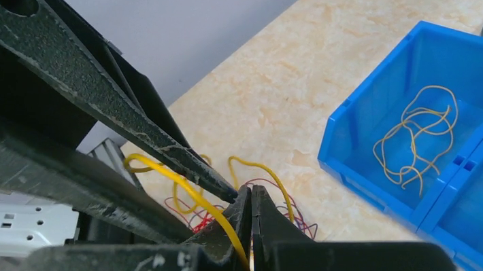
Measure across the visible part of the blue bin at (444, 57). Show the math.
True span: about 15.3 cm
Edges: (376, 67), (477, 144)
Apparent span = sqrt((477 - 376)^2 + (144 - 67)^2) = 127 px
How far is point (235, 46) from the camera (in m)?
0.734
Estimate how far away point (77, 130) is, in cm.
13.0
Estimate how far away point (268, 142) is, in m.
0.526
